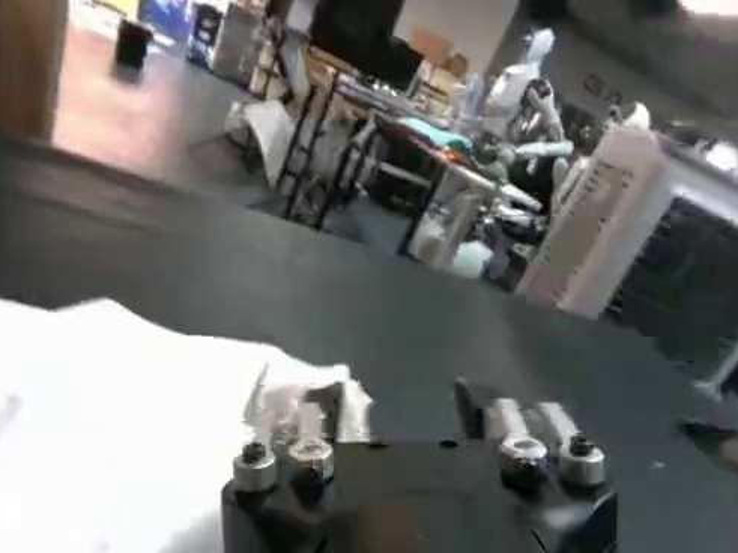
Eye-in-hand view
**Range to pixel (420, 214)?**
Approximately 2.78 m.

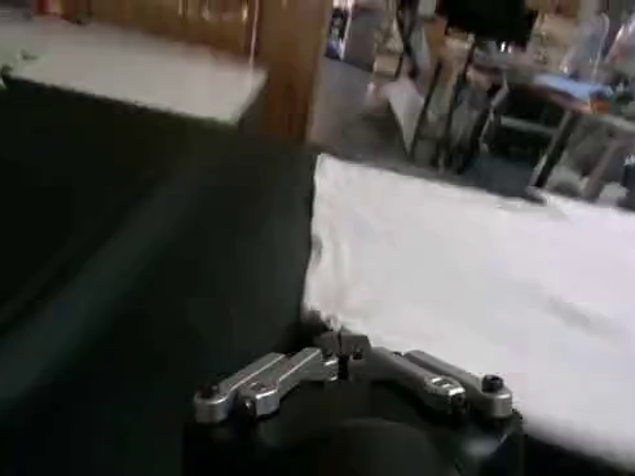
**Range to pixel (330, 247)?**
Approximately 0.45 m.

